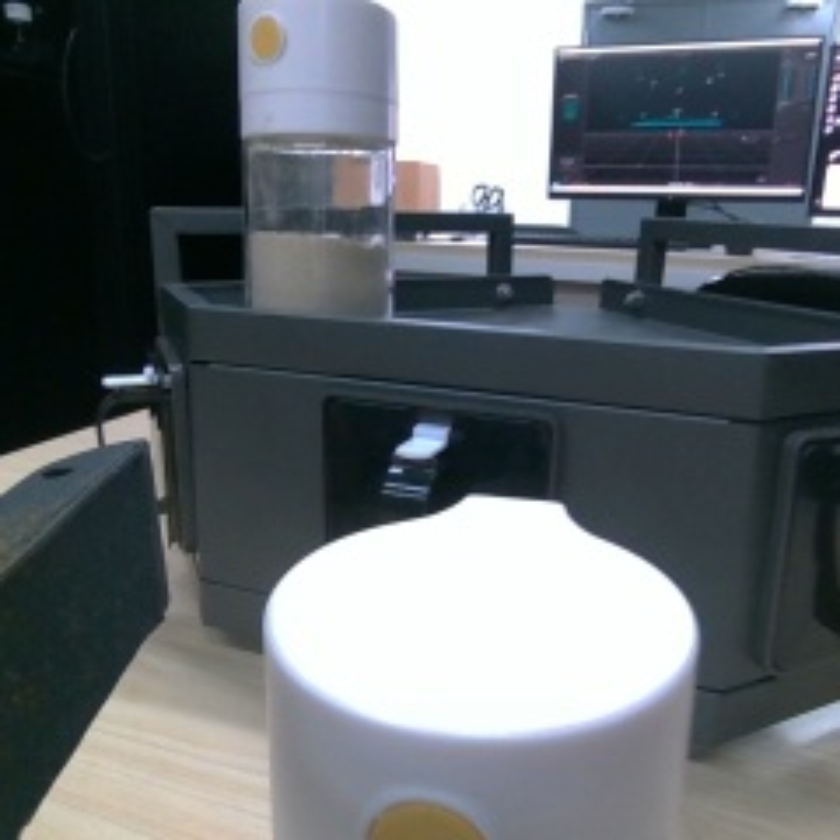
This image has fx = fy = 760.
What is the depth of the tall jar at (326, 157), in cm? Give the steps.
Real span: about 5.5 cm
Edges: (246, 157), (393, 157)
Apparent span = 393 - 246 = 147 px
Distance = focal length * real span / apparent span = 760 * 5.5 / 147 = 28.4 cm
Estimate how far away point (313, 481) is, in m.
0.247
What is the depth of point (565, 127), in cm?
188.5
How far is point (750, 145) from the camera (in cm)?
174.3
